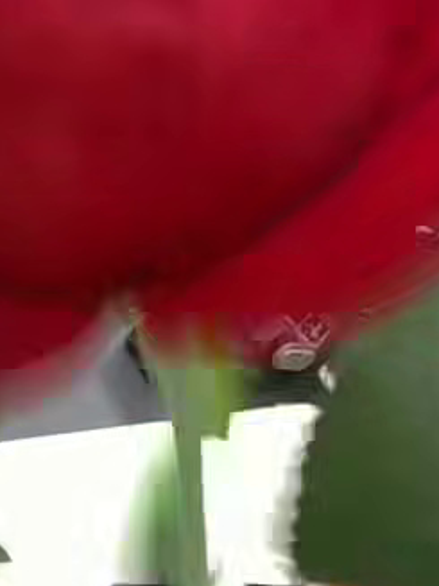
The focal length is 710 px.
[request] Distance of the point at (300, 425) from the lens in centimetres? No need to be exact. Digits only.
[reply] 100
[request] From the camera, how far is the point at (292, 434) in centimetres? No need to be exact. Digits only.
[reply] 97
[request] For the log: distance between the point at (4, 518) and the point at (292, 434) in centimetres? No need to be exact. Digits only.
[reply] 48
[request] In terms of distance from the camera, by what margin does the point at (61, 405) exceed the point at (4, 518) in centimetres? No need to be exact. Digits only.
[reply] 144
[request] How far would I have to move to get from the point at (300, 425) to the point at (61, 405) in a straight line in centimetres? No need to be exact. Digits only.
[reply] 116
